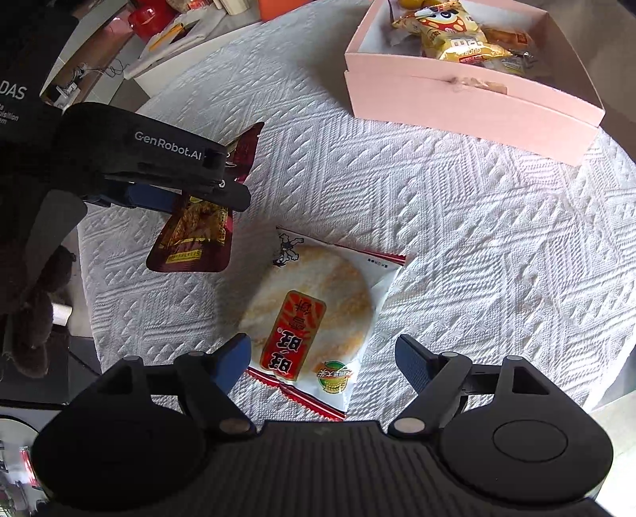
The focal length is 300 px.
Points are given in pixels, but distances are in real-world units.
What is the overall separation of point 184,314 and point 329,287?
0.12 meters

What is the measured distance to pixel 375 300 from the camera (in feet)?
0.58

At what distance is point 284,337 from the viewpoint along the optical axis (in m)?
0.17

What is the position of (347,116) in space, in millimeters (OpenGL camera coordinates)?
(22, 134, -235)

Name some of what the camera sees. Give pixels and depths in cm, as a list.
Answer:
- white quilted cloth [477, 245]: 17.6 cm
- yellow snack bag [454, 35]: 17.3 cm
- pink box [468, 98]: 16.7 cm
- rice cracker packet [318, 313]: 17.6 cm

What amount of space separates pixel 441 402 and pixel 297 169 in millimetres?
206

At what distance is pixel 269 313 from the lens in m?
0.18

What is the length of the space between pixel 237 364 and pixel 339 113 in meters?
0.23

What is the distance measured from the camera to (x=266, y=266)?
0.21 m

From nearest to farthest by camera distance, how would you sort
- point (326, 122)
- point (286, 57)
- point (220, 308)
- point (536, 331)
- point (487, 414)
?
point (487, 414) < point (536, 331) < point (220, 308) < point (326, 122) < point (286, 57)

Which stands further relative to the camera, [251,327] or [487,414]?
[251,327]

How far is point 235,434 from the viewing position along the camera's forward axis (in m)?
0.06

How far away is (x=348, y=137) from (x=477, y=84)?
0.11m

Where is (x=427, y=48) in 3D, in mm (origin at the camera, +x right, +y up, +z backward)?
(92, 192, -192)

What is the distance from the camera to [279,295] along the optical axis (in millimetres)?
186

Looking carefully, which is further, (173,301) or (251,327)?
(173,301)

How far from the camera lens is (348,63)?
0.18 metres

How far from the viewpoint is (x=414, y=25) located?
0.628 ft
